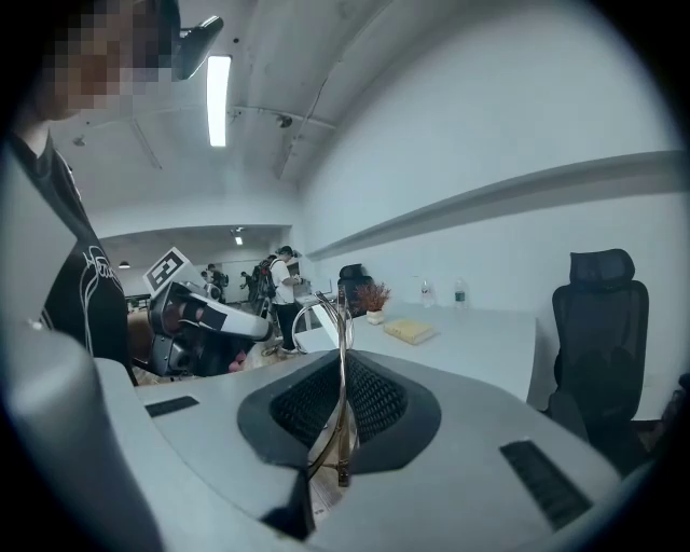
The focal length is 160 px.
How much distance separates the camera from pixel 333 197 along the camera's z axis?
1.971m

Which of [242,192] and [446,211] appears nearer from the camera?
[446,211]

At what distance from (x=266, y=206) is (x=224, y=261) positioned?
91.35 inches

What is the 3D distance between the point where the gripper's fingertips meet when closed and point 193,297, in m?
0.172

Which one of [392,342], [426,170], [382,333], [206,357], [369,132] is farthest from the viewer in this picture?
[369,132]

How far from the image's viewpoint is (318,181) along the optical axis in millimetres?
2276

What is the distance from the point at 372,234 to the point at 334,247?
29.39 inches

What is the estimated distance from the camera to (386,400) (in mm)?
64

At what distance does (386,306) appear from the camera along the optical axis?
4.325 ft

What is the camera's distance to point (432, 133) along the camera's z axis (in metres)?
0.830

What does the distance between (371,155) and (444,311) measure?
1.470 m

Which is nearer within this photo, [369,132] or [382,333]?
[382,333]

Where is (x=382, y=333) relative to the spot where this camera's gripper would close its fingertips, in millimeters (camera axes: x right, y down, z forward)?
(198, 265, 685)

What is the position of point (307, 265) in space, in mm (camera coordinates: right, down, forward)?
(-715, -113, 3090)

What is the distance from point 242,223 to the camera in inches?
96.75

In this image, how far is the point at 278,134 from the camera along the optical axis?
1.860 metres

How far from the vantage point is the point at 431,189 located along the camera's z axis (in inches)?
36.71

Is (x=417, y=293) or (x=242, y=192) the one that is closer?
(x=417, y=293)

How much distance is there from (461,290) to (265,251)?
15.206ft

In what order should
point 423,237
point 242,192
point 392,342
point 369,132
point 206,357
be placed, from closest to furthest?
1. point 206,357
2. point 392,342
3. point 423,237
4. point 369,132
5. point 242,192

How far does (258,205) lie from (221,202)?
0.642 m

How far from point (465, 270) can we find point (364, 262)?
104.6cm

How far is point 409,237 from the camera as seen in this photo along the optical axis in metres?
1.294

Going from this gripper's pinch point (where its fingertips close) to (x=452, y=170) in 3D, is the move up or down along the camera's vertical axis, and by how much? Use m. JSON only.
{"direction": "up", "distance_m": 0.669}

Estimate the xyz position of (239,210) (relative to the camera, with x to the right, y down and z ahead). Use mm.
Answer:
(-1812, -1051, 2433)

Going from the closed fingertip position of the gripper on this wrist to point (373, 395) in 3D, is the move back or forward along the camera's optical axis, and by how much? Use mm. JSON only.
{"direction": "back", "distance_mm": 34}

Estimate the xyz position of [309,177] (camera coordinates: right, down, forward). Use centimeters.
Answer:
(-59.6, -161.1, 252.4)
